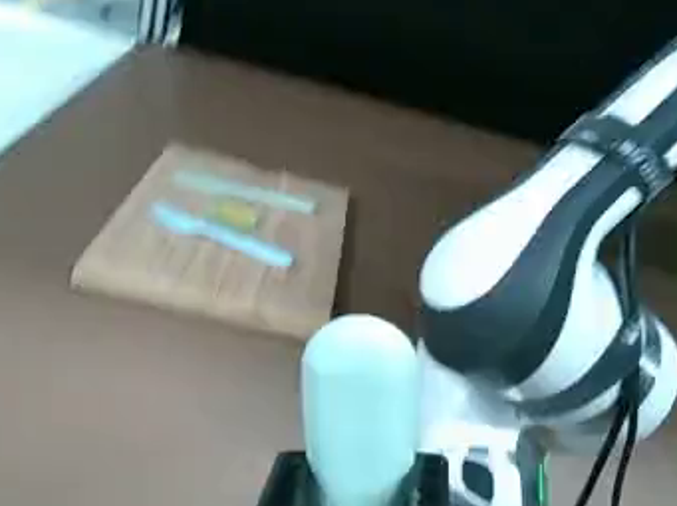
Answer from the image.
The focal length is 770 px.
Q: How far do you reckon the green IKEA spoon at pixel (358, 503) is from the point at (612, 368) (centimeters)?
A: 30.4 cm
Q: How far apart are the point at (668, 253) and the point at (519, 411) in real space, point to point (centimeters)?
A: 79.0 cm
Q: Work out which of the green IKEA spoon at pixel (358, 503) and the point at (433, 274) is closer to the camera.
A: the green IKEA spoon at pixel (358, 503)
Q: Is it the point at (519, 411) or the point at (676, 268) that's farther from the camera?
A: the point at (676, 268)
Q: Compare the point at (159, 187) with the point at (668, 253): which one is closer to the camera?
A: the point at (159, 187)
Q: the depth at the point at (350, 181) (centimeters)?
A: 106.2 cm
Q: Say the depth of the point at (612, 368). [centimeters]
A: 41.3 cm
